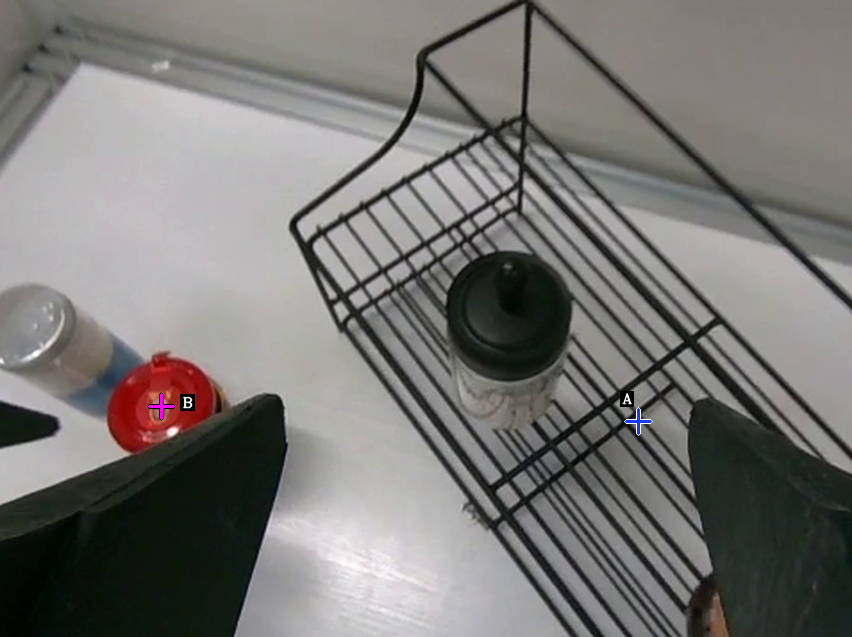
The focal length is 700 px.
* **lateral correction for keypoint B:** left by 21.4 centimeters
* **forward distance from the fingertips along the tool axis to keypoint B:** 15.9 centimeters
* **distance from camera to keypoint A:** 57.4 centimeters
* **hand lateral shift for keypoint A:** right by 10.9 centimeters
